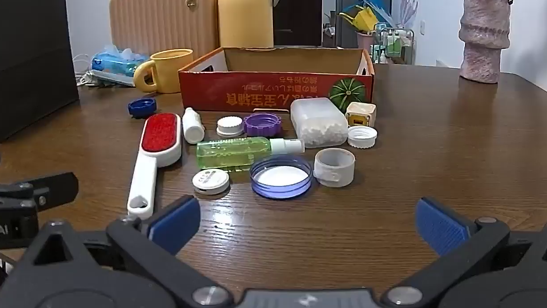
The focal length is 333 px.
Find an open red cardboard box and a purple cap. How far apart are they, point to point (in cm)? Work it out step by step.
Open red cardboard box: pixel (277, 87), depth ≈ 52.5 cm
Purple cap: pixel (261, 124), depth ≈ 48.2 cm
Gap across the image ≈ 6.1 cm
Depth gap = 52.5 − 48.2 = 4.3 cm
Total distance = √(gap across the image² + depth gap²) = √(6.1² + 4.3²) = 7.5 cm
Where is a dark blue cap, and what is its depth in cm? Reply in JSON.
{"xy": [140, 106], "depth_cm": 52.0}
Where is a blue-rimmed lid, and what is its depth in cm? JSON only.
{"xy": [281, 177], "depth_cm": 36.0}
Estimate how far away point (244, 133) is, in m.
0.477
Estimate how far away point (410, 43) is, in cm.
221.1
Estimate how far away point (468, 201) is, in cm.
31.9
